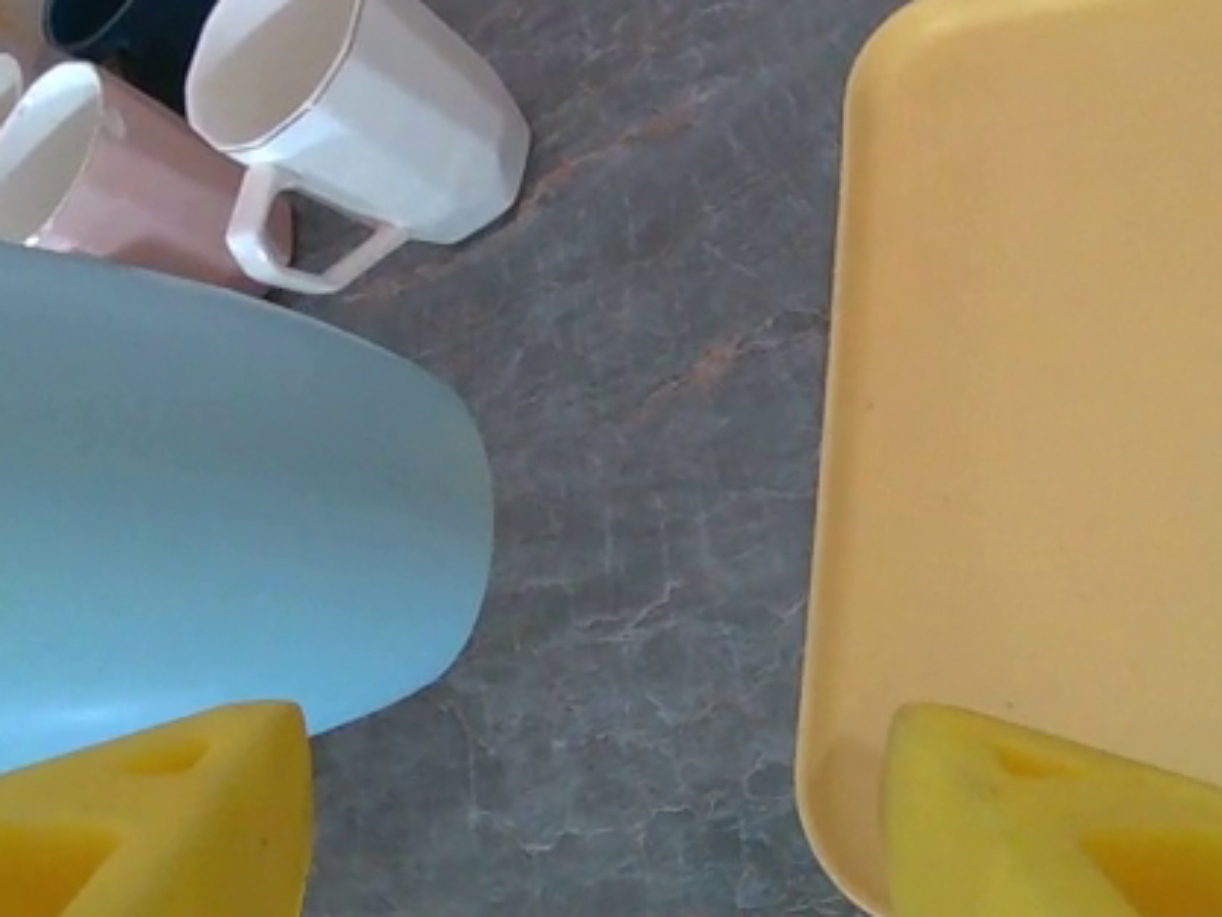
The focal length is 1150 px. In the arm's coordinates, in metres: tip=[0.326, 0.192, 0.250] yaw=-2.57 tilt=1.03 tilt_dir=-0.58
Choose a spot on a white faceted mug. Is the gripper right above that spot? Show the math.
White faceted mug: at (365, 101)
Spot straight below the gripper: (1159, 832)
Gap right in the image ≈ -0.177 m
Gap up in the image ≈ 0.218 m
Image right, in the arm's axes = (cos(yaw), sin(yaw)) = (cos(-2.57), sin(-2.57)) = (-0.841, -0.541)
Image up, in the arm's axes = (-sin(yaw), cos(yaw)) = (0.541, -0.841)
Move = gap right · image right + gap up · image up = -0.177 · (-0.841, -0.541) + 0.218 · (0.541, -0.841) = (0.267, -0.088) m
New position = tip + move = (0.326, 0.192) + (0.267, -0.088) = (0.593, 0.104) m
Length of the move = √(0.267² + (-0.088)²) = 0.281 m
Lined up (within 0.02 m)? 0.281 ≥ 0.02, so no
